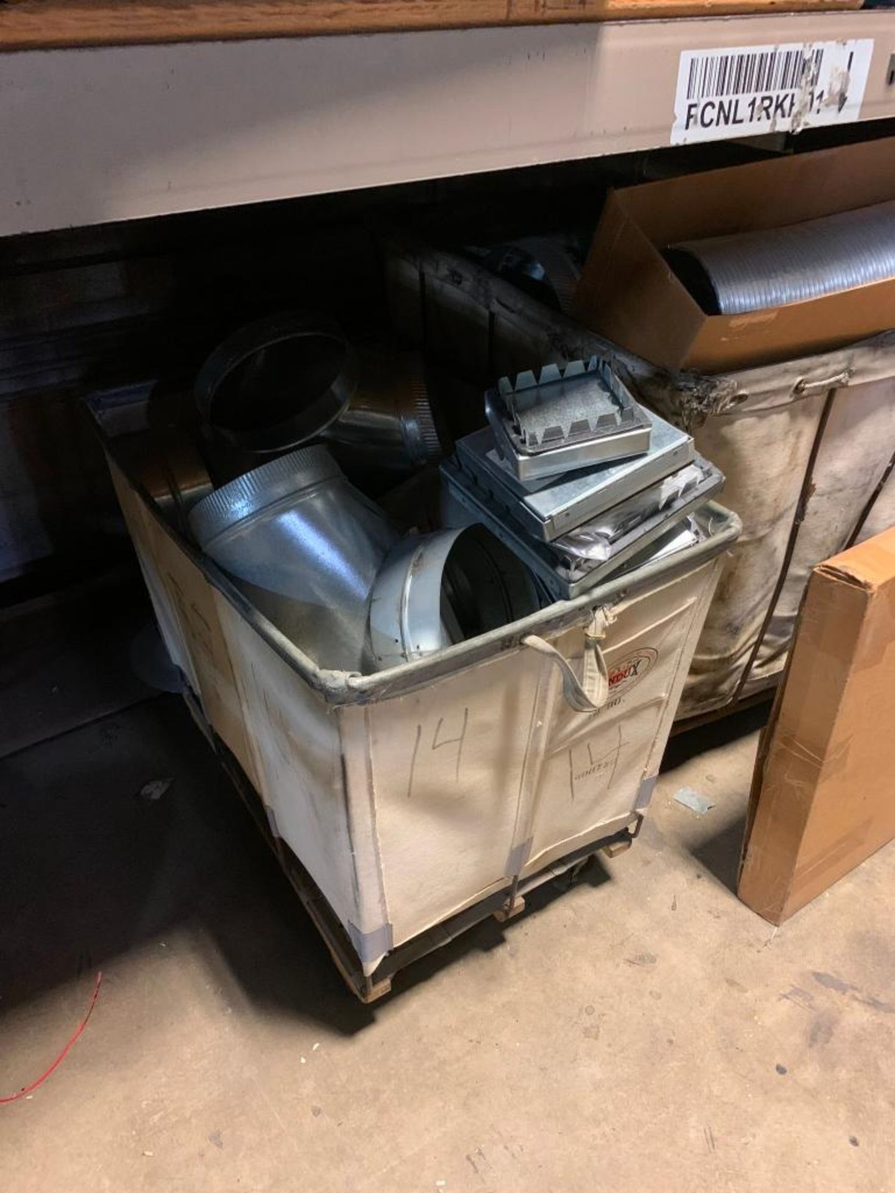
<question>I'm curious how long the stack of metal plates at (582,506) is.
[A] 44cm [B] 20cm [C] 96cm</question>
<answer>A</answer>
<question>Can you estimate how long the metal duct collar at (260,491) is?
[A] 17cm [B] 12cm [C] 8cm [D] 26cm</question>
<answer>D</answer>
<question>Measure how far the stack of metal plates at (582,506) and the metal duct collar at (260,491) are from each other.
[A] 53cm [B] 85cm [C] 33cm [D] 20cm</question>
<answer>A</answer>
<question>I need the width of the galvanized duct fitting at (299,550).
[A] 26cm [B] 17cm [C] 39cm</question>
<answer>A</answer>
